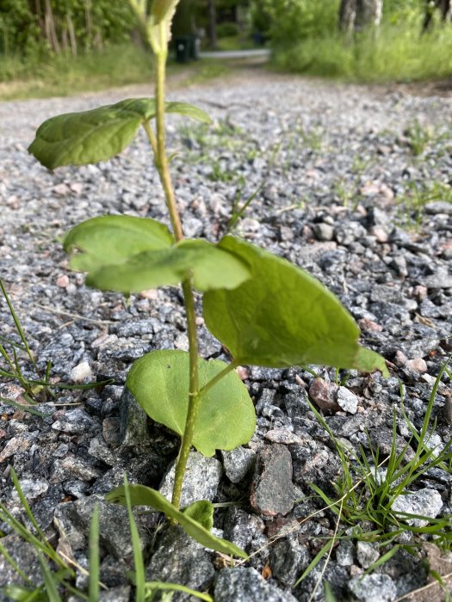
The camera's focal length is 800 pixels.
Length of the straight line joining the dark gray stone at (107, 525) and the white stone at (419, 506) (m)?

0.160 meters

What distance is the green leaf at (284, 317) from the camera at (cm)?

33.6 centimeters

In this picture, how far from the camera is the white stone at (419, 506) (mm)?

412 millimeters

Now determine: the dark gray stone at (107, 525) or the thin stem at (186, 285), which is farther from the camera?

the dark gray stone

